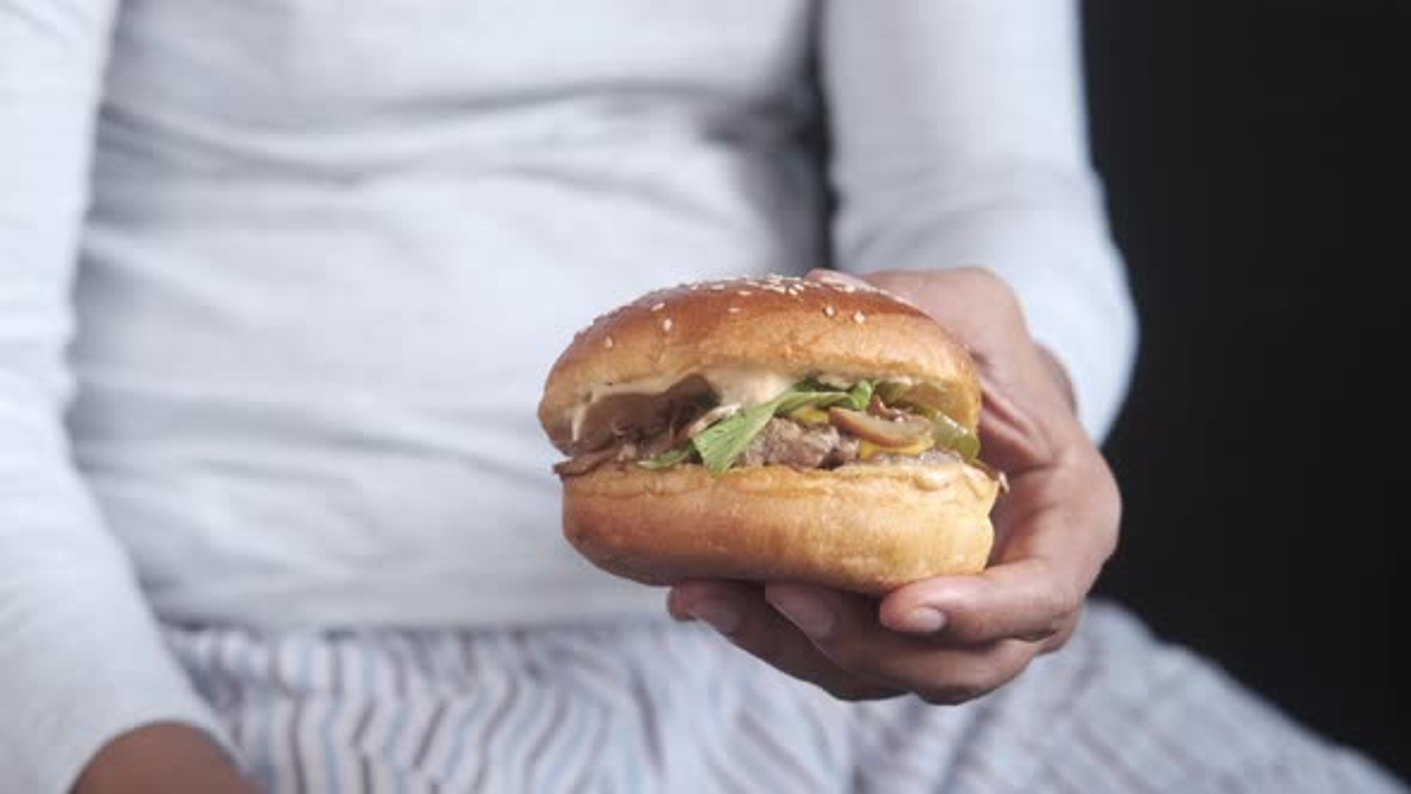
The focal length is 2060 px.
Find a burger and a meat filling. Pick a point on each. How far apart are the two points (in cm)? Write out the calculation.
Burger: pixel (773, 438), depth ≈ 51.0 cm
Meat filling: pixel (766, 450), depth ≈ 51.0 cm
Offset in the image plane ≈ 0.3 cm
Depth offset = 51.0 - 51.0 = 0.0 cm
Straight-line distance = √(offset in the image plane² + depth offset²) = √(0.3² + 0.0²) = 0.3 cm
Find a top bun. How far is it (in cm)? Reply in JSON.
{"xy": [759, 343], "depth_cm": 49.8}
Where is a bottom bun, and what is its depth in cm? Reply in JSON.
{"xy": [785, 524], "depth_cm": 49.3}
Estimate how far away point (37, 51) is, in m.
0.60
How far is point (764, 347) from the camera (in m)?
0.50
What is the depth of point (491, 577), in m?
0.65
